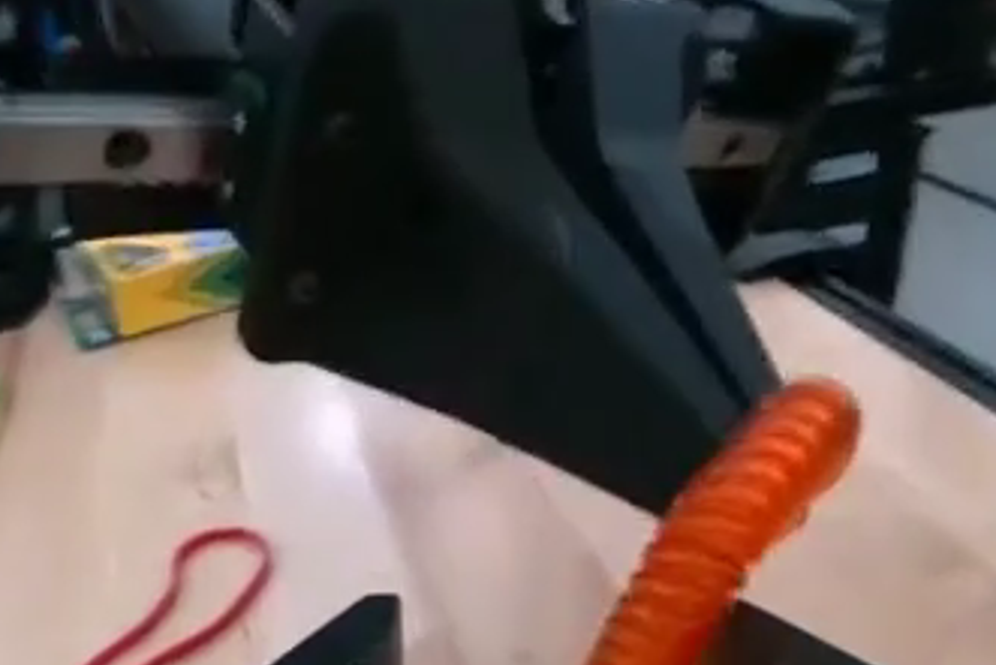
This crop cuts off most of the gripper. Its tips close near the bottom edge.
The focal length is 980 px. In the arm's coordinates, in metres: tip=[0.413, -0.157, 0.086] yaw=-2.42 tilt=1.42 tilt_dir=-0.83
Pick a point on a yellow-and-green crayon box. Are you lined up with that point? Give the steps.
Yellow-and-green crayon box: pixel (142, 284)
Where the gripper would land, going straight down: below the image
Offset right in the image ≈ -0.163 m
Offset up in the image ≈ 0.331 m
Image right, in the arm's axes = (cos(yaw), sin(yaw)) = (cos(-2.42), sin(-2.42)) = (-0.751, -0.661)
Image up, in the arm's axes = (-sin(yaw), cos(yaw)) = (0.661, -0.751)
Move = offset right * image right + offset up * image up = -0.163 * (-0.751, -0.661) + 0.331 * (0.661, -0.751) = (0.341, -0.141) m
New position = tip + move = (0.413, -0.157) + (0.341, -0.141) = (0.754, -0.298) m
Length of the move = sqrt(0.341^2 + (-0.141)^2) = 0.369 m
Lined up (within 0.02 m)? 0.369 >= 0.02, so no
